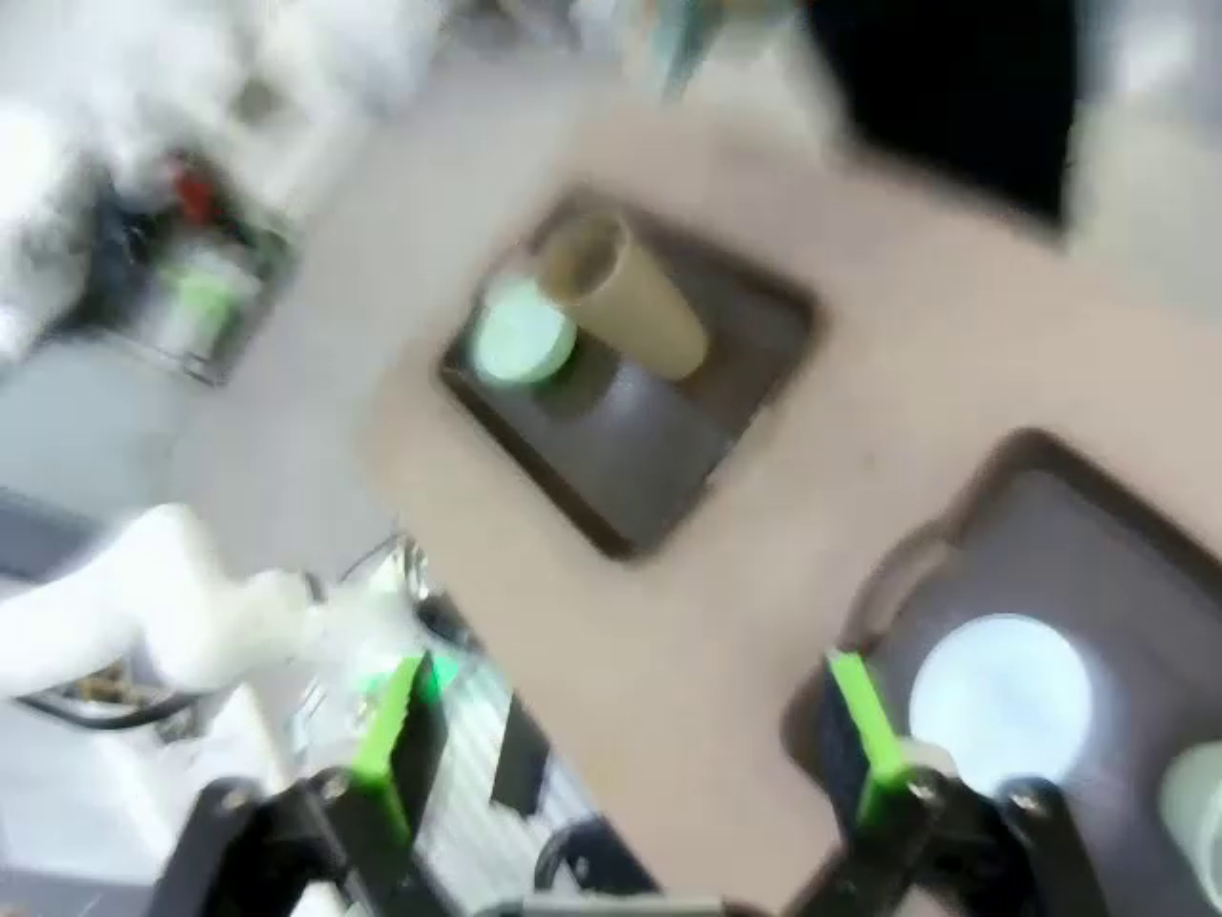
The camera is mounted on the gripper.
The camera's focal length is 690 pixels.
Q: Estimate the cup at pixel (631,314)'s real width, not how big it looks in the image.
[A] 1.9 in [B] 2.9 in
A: B
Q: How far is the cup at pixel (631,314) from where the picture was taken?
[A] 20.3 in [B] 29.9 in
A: A
